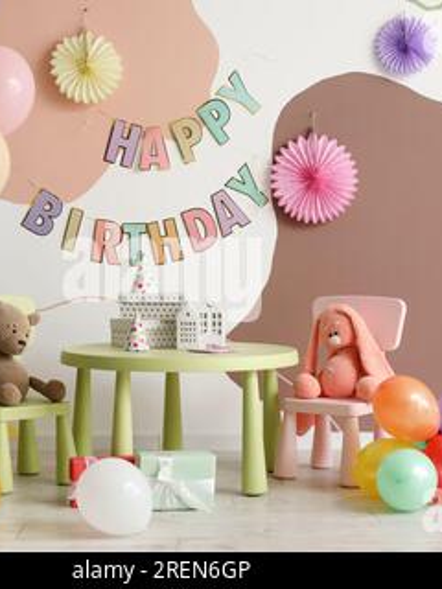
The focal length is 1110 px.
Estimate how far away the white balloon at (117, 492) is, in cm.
286.3
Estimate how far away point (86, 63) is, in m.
4.117
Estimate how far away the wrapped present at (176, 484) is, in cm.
325.6
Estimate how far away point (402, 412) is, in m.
3.330
